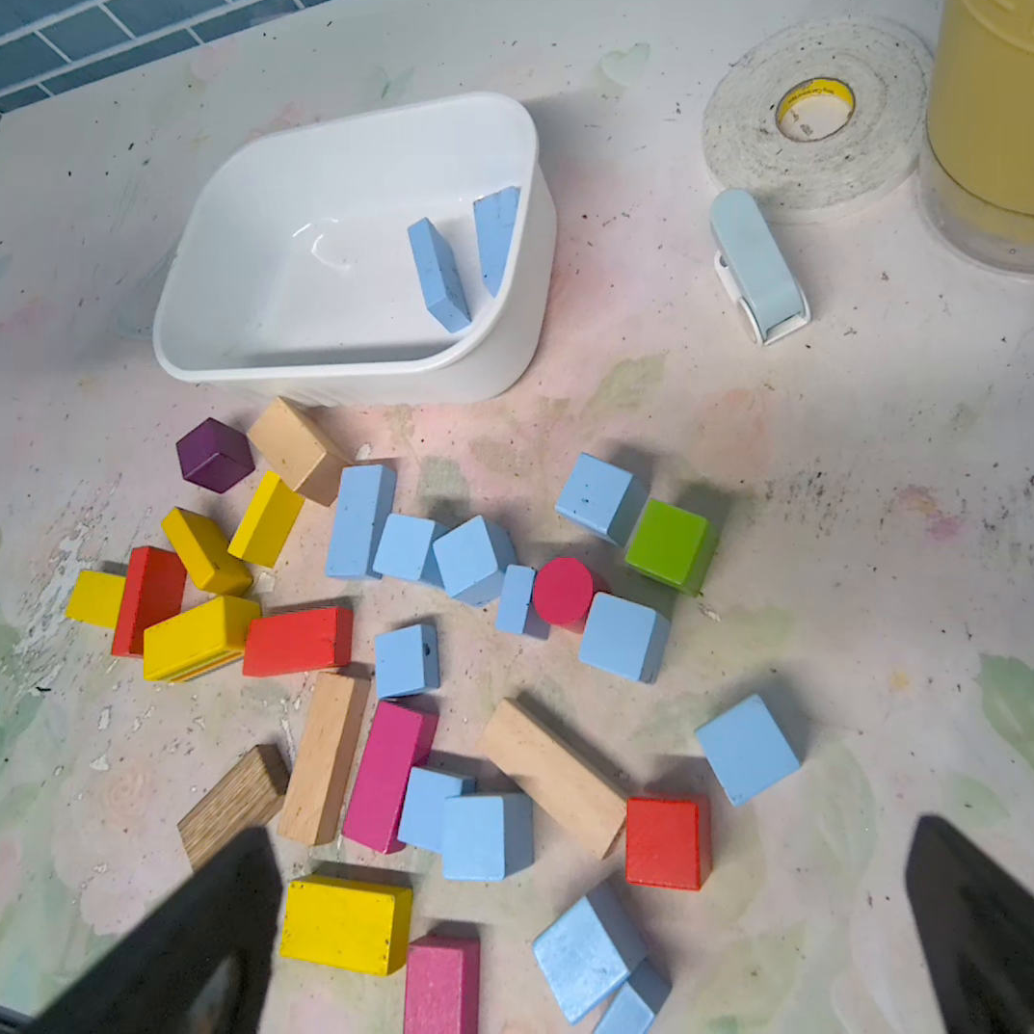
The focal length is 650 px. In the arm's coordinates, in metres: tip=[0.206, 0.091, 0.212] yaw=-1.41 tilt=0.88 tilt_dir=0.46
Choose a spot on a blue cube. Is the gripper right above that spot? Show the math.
Blue cube: pixel (751, 755)
Going straight down, the gripper lands at: (735, 786)
Error right in the image ~ 0.007 m
Error up in the image ~ 0.010 m
Image right, in the arm's axes = (cos(yaw), sin(yaw)) = (cos(-1.41), sin(-1.41)) = (0.160, -0.987)
Image up, in the arm's axes = (-sin(yaw), cos(yaw)) = (0.987, 0.160)
Move = error right * image right + error up * image up = 0.007 * (0.160, -0.987) + 0.010 * (0.987, 0.160) = (0.011, -0.005) m
New position = tip + move = (0.206, 0.091) + (0.011, -0.005) = (0.217, 0.086) m
Distance to move = sqrt(0.011**2 + (-0.005)**2) = 0.012 m
Lined up (within 0.02 m)? 0.012 < 0.02, so yes
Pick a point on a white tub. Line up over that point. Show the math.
White tub: pixel (294, 308)
Going straight down, the gripper lands at: (735, 786)
Error right in the image ~ -0.288 m
Error up in the image ~ 0.283 m
Image right, in the arm's axes = (cos(yaw), sin(yaw)) = (cos(-1.41), sin(-1.41)) = (0.160, -0.987)
Image up, in the arm's axes = (-sin(yaw), cos(yaw)) = (0.987, 0.160)
Move = error right * image right + error up * image up = -0.288 * (0.160, -0.987) + 0.283 * (0.987, 0.160) = (0.233, 0.330) m
New position = tip + move = (0.206, 0.091) + (0.233, 0.330) = (0.439, 0.421) m
Distance to move = sqrt(0.233**2 + 0.330**2) = 0.404 m
Lined up before moving (within 0.02 m)? 0.404 >= 0.02, so no
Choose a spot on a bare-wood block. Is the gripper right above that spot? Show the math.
Bare-wood block: pixel (243, 803)
Going straight down, the gripper lands at: (735, 786)
Error right in the image ~ -0.255 m
Error up in the image ~ -0.014 m
Image right, in the arm's axes = (cos(yaw), sin(yaw)) = (cos(-1.41), sin(-1.41)) = (0.160, -0.987)
Image up, in the arm's axes = (-sin(yaw), cos(yaw)) = (0.987, 0.160)
Move = error right * image right + error up * image up = -0.255 * (0.160, -0.987) + (-0.014) * (0.987, 0.160) = (-0.055, 0.249) m
New position = tip + move = (0.206, 0.091) + (-0.055, 0.249) = (0.151, 0.340) m
Distance to move = sqrt((-0.055)**2 + 0.249**2) = 0.255 m
Lined up (within 0.02 m)? 0.255 >= 0.02, so no
